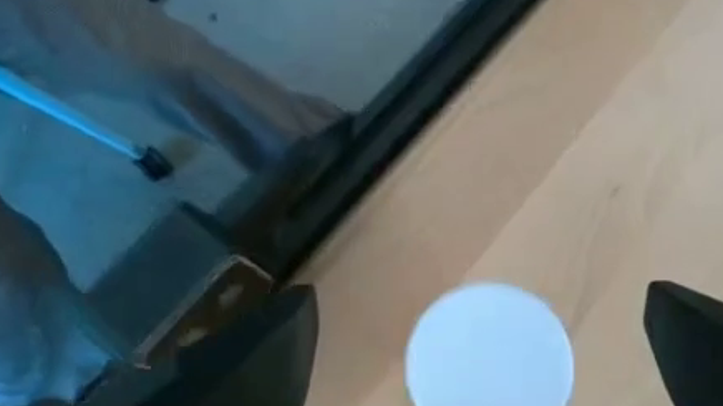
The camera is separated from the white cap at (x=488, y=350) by 14.4 centimetres.
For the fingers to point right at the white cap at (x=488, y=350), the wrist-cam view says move down.
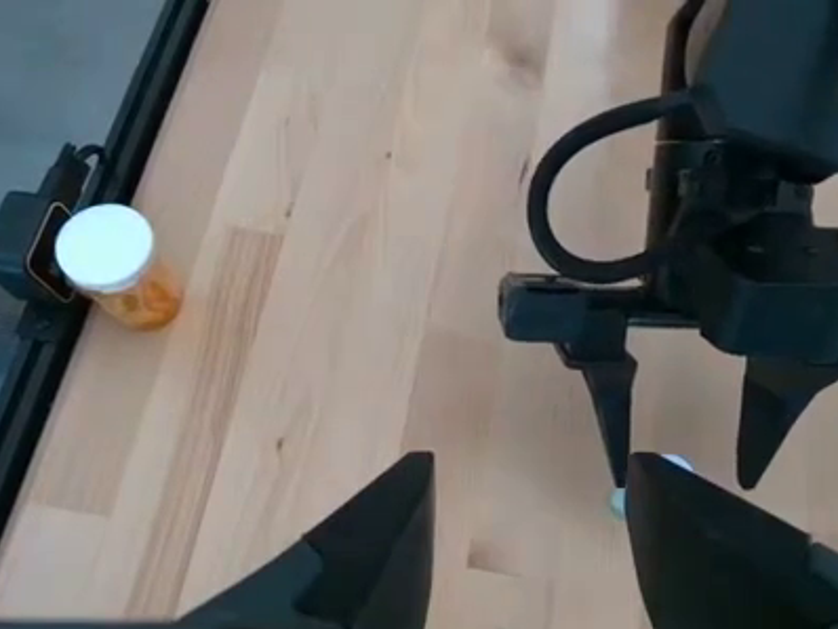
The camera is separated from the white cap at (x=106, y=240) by 33.4 centimetres.
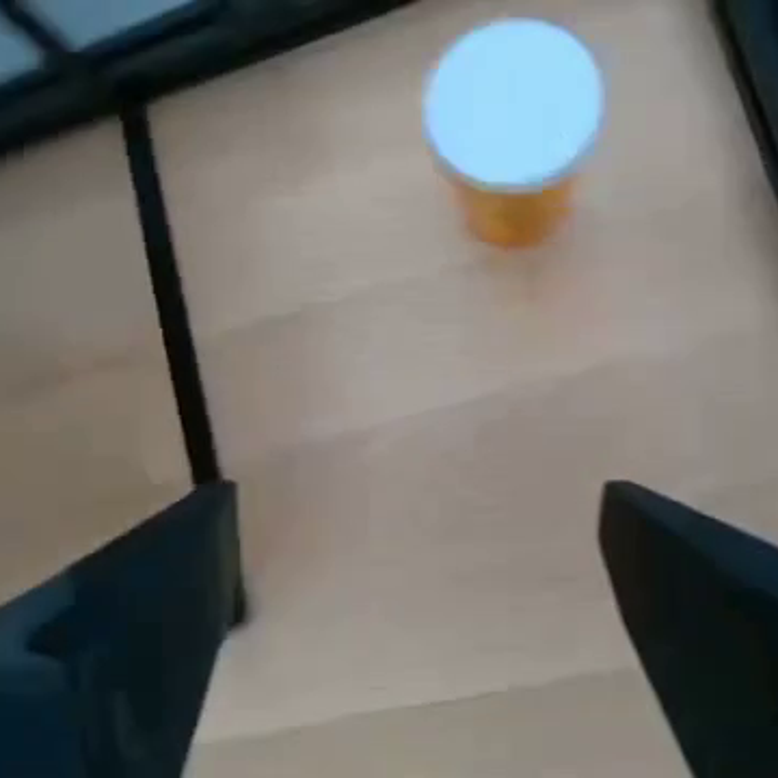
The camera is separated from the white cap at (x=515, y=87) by 18.0 centimetres.
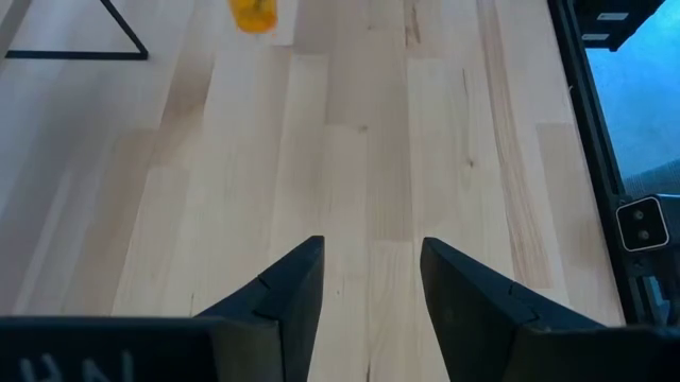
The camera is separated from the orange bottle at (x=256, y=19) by 28.3 centimetres.
